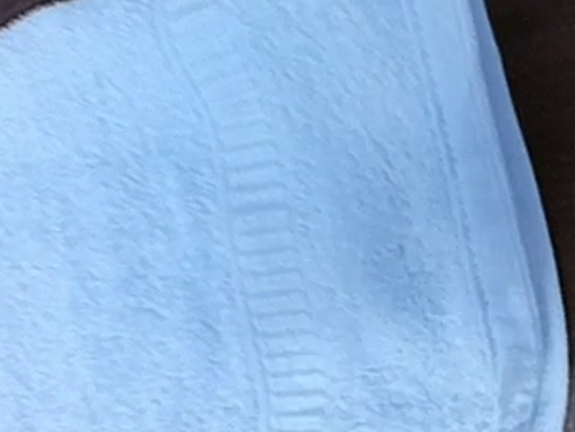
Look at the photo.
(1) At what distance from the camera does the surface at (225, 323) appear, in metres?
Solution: 0.190 m
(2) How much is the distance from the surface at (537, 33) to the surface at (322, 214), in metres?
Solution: 0.075 m
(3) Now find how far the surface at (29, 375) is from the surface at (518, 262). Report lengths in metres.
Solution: 0.178 m
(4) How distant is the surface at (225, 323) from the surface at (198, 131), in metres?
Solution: 0.057 m
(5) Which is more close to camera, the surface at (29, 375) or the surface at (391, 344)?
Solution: the surface at (391, 344)
